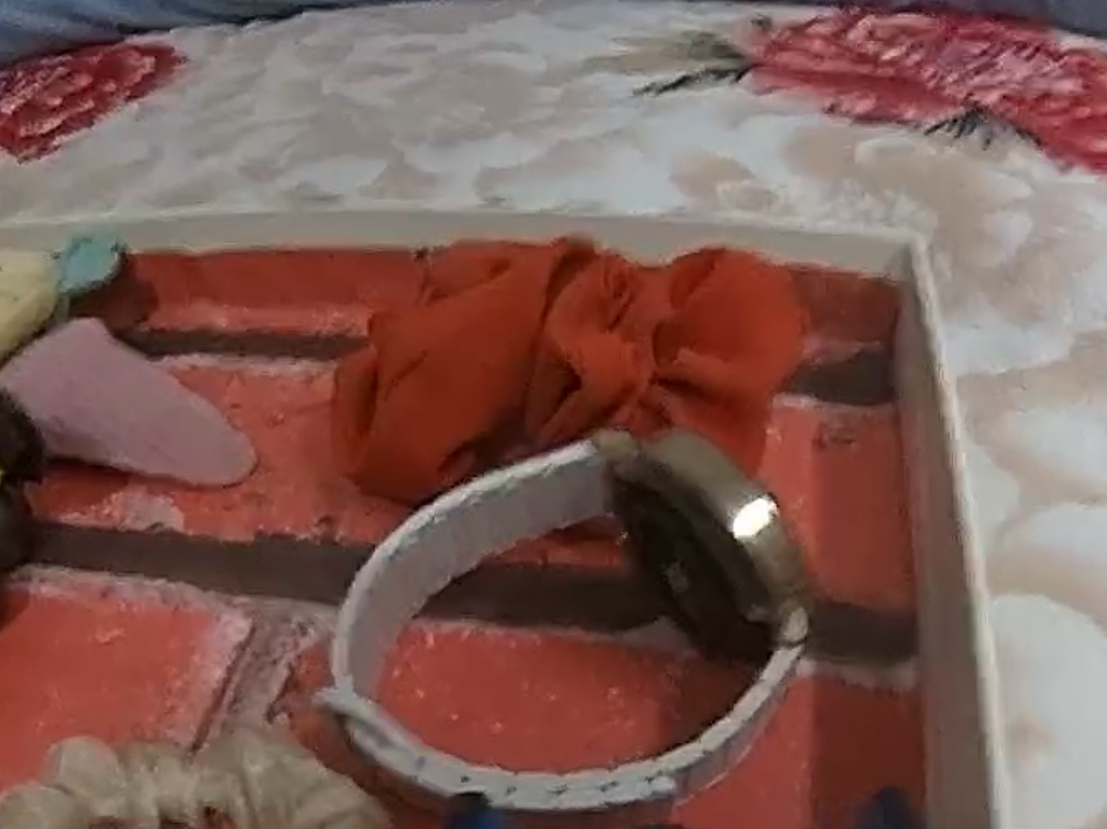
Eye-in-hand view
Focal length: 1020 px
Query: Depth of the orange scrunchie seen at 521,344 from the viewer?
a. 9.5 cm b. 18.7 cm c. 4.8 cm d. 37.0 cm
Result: b.
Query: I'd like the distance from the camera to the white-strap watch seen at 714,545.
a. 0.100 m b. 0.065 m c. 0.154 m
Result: c.
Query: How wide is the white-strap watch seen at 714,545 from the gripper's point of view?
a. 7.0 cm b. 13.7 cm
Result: a.
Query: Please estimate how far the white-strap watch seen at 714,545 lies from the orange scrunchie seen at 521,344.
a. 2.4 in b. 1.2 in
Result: a.
